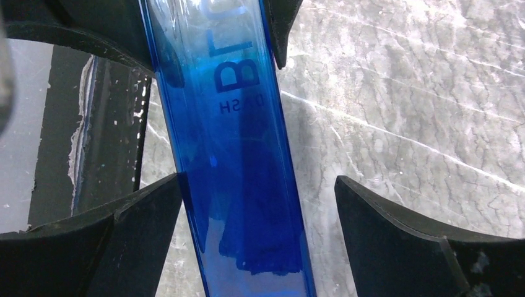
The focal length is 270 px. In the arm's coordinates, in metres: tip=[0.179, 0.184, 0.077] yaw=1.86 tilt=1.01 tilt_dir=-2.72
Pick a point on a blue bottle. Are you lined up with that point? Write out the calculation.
Blue bottle: pixel (212, 59)
Spot straight below the gripper: (257, 180)
Gap right in the picture ≈ -0.012 m
Gap up in the picture ≈ 0.056 m
Picture right, in the arm's axes = (cos(yaw), sin(yaw)) = (cos(1.86), sin(1.86)) = (-0.285, 0.958)
Picture up, in the arm's axes = (-sin(yaw), cos(yaw)) = (-0.958, -0.285)
Move = gap right * picture right + gap up * picture up = -0.012 * (-0.285, 0.958) + 0.056 * (-0.958, -0.285) = (-0.050, -0.027) m
Target = tip + move = (0.179, 0.184) + (-0.050, -0.027) = (0.129, 0.157) m
Length of the move = sqrt((-0.050)^2 + (-0.027)^2) = 0.057 m
Lined up (within 0.02 m)? 0.057 >= 0.02, so no
